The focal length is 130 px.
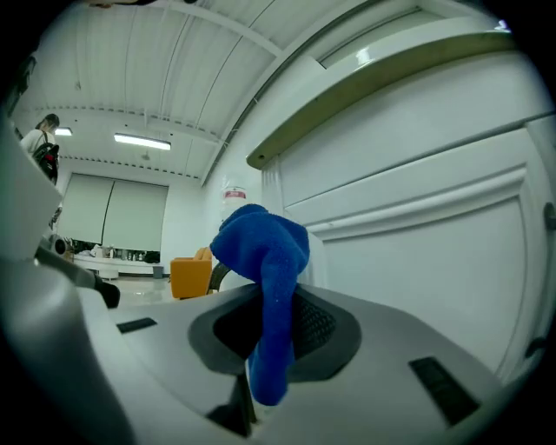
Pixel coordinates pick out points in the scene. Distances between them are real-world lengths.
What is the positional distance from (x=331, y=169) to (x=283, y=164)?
8.2 centimetres

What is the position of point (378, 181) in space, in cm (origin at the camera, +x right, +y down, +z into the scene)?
(8.8, -3.3, 9.7)

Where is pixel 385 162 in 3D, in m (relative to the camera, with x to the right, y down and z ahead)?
(0.095, -0.050, 0.092)

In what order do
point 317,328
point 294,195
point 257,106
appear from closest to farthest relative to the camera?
point 317,328 → point 294,195 → point 257,106

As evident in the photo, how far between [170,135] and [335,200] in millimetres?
3506

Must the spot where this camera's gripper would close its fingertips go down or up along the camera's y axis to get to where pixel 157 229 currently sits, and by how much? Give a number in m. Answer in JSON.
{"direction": "down", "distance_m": 0.223}

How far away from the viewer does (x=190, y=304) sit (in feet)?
0.188

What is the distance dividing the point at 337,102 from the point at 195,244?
13.187 feet

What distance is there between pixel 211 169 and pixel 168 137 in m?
1.349

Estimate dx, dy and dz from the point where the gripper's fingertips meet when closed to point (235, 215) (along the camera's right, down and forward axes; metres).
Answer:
(-0.031, -0.056, 0.007)

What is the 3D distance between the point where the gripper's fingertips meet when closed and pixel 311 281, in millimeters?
56

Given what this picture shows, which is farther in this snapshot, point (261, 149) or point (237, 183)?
point (237, 183)

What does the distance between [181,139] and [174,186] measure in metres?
1.585

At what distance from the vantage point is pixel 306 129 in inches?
6.13

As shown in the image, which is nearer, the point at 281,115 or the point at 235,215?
the point at 235,215

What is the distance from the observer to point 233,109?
6.198ft

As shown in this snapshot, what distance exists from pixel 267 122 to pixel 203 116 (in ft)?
9.229

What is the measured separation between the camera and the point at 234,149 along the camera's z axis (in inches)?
79.36

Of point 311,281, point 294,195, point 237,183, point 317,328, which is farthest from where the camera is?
point 237,183

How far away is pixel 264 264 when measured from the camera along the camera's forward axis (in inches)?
3.60

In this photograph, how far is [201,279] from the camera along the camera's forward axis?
1242 millimetres

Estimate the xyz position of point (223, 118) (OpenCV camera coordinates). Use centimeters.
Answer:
(-104.2, -191.3, 202.9)

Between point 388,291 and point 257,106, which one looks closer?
point 388,291

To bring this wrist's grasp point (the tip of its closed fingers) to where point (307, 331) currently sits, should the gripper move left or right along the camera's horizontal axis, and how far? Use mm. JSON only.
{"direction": "right", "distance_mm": 27}

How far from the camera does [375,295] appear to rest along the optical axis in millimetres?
91

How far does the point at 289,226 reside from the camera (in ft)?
0.345

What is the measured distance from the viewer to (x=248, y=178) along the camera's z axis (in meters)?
1.402
